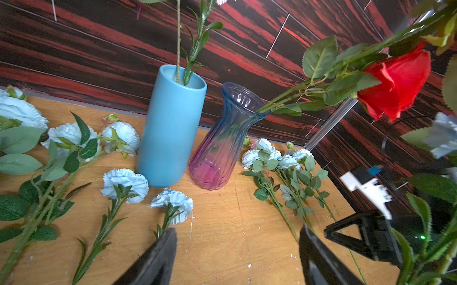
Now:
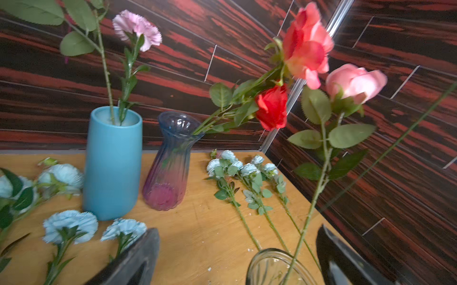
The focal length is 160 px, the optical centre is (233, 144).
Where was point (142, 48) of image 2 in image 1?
[218, 2]
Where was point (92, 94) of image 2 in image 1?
[155, 57]
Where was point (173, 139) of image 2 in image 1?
[235, 113]
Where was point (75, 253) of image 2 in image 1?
[126, 212]
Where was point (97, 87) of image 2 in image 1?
[160, 50]
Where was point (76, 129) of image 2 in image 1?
[136, 92]
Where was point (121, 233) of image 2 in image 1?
[169, 204]
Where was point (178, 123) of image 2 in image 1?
[238, 99]
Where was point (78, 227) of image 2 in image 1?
[131, 188]
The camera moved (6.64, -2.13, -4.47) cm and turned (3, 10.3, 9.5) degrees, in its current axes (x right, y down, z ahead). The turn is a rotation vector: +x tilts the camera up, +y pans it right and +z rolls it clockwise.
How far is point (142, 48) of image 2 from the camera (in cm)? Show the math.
Same point in image 1: (218, 2)
Lens distortion: small, but non-square pixels can throw off triangulation
Estimated depth ≈ 29.7 cm
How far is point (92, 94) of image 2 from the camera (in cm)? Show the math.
Same point in image 1: (155, 57)
Lens distortion: small, but non-square pixels can throw off triangulation
Estimated depth ≈ 39.4 cm
